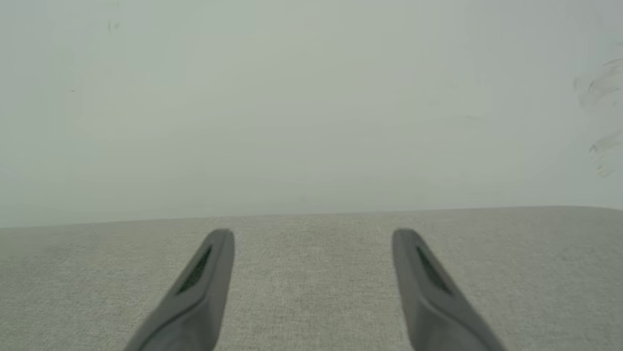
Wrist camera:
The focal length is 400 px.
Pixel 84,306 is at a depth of 33.2 cm.
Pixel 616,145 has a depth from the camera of 61.4 cm.
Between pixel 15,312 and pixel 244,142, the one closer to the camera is pixel 15,312.
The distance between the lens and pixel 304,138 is 66.5 cm.
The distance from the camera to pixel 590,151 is 62.1 cm.
